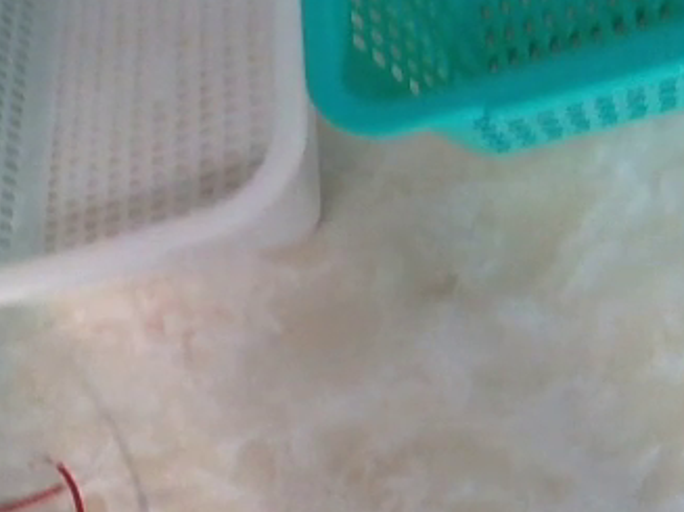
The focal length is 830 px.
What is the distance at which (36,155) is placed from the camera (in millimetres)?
497

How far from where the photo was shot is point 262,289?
410 millimetres

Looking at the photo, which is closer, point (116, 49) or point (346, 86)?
point (346, 86)

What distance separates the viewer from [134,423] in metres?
0.41

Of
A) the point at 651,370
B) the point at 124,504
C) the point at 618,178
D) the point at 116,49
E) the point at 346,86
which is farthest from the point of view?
the point at 116,49

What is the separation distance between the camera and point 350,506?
0.35 m

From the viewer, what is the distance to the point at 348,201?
0.41 meters

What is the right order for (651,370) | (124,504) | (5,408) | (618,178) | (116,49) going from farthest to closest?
(116,49) → (5,408) → (124,504) → (618,178) → (651,370)

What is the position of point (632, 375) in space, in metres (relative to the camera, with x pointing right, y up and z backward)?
(0.109, -0.046, -0.332)

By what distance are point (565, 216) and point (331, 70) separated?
0.409 feet

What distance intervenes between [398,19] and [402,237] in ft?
0.32

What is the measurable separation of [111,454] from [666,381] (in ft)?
0.85

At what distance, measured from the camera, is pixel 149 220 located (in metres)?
0.45

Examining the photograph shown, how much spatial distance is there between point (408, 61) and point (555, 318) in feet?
0.40

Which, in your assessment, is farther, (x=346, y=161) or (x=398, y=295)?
(x=346, y=161)

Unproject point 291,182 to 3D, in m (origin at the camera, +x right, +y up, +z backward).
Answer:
(-0.019, 0.027, -0.302)

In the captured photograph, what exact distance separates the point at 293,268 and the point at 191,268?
6.1cm

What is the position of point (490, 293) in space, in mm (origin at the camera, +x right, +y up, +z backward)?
(62, -16, -365)

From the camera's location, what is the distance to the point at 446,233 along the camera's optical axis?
0.38 m

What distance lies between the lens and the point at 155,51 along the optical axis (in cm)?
48.9

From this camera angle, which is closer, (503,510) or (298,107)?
(298,107)

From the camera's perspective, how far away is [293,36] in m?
0.32

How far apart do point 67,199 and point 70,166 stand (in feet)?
0.07
